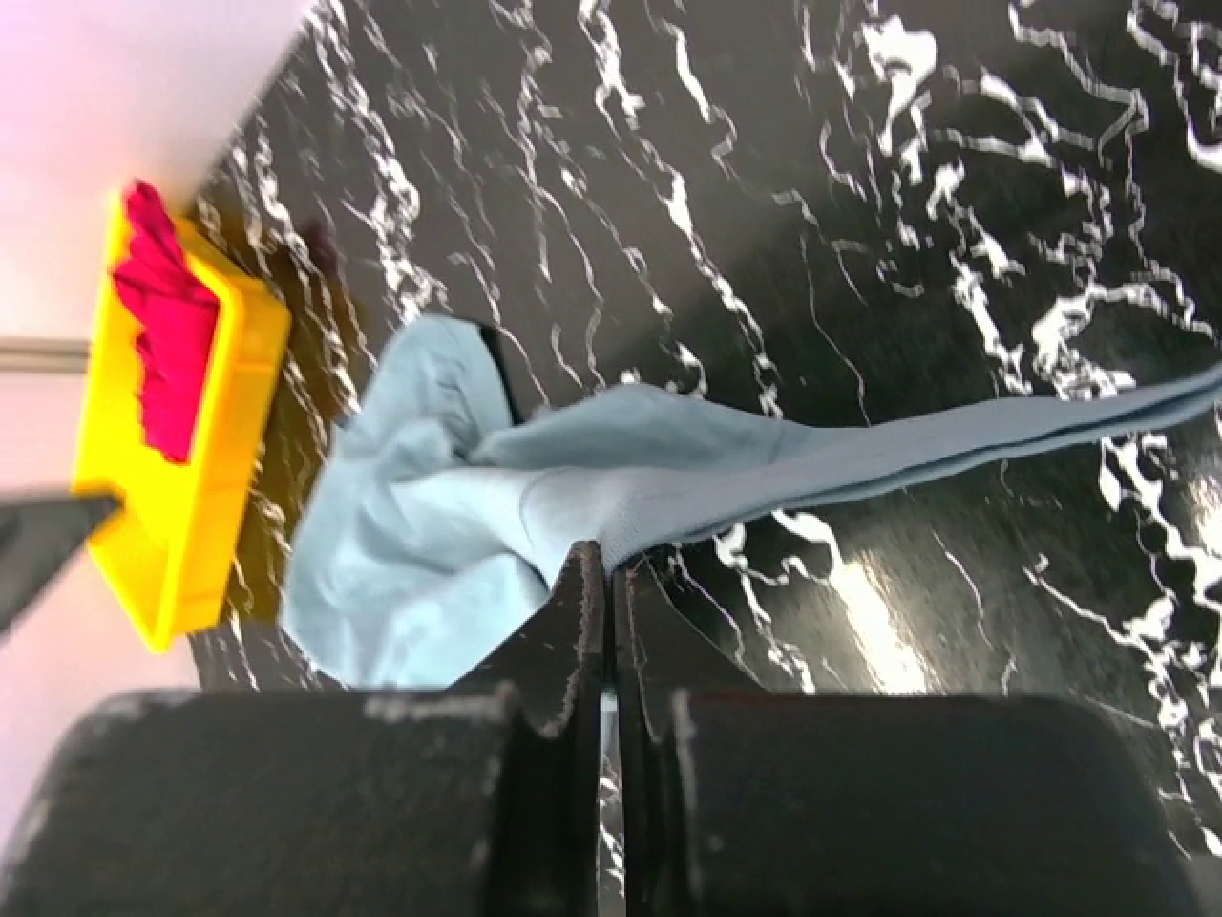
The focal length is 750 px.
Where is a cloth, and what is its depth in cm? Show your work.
Pixel: (176, 310)
Endpoints: (144, 184), (194, 433)
Span in pixels = sqrt((194 - 144)**2 + (433 - 184)**2) = 254 px
Actual span ~ 21.0 cm
Distance from the camera = focal length * actual span / span in pixels = 750 * 21.0 / 254 = 62.0 cm
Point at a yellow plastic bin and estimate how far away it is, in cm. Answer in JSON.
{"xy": [172, 577], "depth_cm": 67.3}
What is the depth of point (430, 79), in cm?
51.5
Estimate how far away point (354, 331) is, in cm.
58.4
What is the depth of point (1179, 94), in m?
0.27
